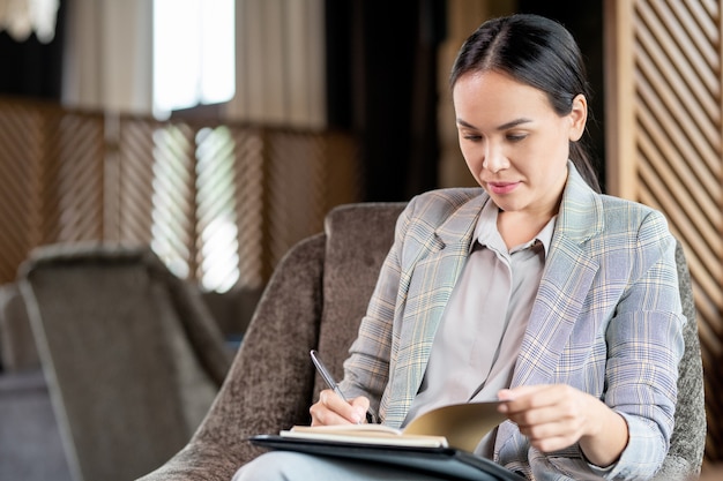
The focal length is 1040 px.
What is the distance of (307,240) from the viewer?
5.43ft

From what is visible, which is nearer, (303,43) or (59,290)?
(59,290)

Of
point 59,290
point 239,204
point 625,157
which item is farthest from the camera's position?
point 239,204

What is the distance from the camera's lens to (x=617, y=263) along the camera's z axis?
1.22 m

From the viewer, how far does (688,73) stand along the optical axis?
3.20 meters

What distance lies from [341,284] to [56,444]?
1796 mm

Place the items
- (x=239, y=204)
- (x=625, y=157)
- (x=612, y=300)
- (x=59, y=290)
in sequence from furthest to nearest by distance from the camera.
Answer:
(x=239, y=204), (x=625, y=157), (x=59, y=290), (x=612, y=300)

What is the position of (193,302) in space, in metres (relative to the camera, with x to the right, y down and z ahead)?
(-0.41, 0.15, 2.53)

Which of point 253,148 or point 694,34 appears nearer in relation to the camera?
point 694,34

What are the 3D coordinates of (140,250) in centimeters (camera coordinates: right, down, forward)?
(-54, 3, 252)

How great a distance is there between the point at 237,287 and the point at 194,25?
6.83 ft

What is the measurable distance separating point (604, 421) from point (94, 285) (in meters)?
1.70

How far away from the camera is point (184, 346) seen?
8.25 ft

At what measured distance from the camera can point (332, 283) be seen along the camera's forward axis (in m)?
1.59

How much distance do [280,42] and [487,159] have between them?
5484 millimetres

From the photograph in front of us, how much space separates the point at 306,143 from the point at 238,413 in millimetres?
4877

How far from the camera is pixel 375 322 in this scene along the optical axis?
1.36 meters

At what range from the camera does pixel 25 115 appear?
18.3 feet

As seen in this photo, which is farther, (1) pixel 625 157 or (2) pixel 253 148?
(2) pixel 253 148

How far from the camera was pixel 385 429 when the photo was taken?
101 cm

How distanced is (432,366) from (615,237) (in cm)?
27

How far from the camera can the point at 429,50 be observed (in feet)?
20.5

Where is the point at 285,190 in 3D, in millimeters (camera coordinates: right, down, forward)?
(-458, -300, 6305)
